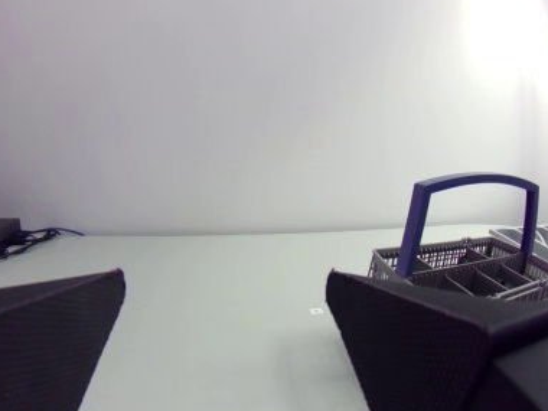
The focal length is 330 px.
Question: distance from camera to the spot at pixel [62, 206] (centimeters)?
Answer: 72.3 cm.

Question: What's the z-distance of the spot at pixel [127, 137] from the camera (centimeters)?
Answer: 71.4 cm.

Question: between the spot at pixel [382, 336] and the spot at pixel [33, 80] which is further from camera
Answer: The spot at pixel [33, 80].

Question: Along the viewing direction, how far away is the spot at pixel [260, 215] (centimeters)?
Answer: 81.6 cm.

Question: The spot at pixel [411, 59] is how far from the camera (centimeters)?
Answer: 78.8 cm.

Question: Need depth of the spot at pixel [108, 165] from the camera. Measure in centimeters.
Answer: 72.2 cm.

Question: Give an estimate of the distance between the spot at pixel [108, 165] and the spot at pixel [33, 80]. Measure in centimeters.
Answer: 32.1 cm.

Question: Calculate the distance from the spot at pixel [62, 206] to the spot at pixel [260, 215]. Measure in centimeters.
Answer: 52.0 cm.

